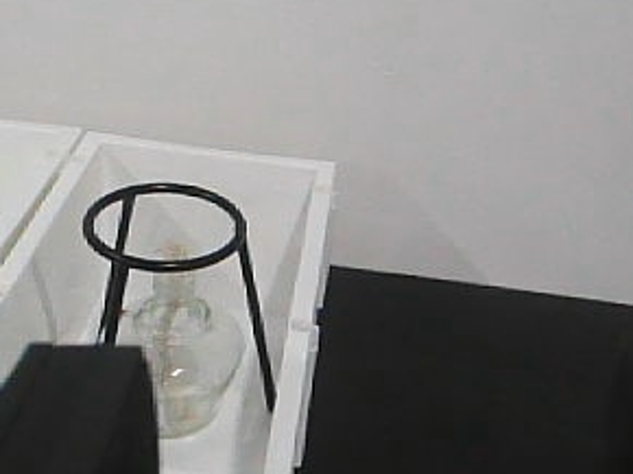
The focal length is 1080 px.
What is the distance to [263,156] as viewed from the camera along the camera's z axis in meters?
0.668

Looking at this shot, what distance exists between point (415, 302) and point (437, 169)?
0.092 metres

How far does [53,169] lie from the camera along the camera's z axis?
62.9cm

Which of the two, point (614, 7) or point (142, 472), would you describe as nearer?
point (142, 472)

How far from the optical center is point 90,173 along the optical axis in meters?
0.641

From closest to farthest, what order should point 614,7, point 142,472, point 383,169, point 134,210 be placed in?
1. point 142,472
2. point 134,210
3. point 614,7
4. point 383,169

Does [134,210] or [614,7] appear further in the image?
[614,7]

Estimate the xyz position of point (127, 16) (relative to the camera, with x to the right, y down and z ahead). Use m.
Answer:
(-0.121, -0.141, 0.693)

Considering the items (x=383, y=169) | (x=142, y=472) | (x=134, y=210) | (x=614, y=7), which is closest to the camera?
(x=142, y=472)

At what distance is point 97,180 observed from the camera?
2.127ft

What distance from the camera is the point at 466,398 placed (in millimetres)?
660

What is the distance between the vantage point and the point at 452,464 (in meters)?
0.612

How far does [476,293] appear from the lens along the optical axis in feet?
2.485

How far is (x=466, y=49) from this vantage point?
68.0 cm

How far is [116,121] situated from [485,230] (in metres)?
0.261

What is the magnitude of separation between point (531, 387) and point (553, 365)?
0.099ft

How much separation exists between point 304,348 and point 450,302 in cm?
25.7

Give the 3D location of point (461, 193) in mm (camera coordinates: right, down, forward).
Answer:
(99, -29, 734)

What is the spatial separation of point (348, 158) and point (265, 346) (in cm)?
17.6

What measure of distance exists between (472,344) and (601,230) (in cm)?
12.3

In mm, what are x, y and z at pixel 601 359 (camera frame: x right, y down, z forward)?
(184, 79, 705)

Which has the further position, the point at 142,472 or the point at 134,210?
the point at 134,210

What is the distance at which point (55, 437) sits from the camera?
0.096 m
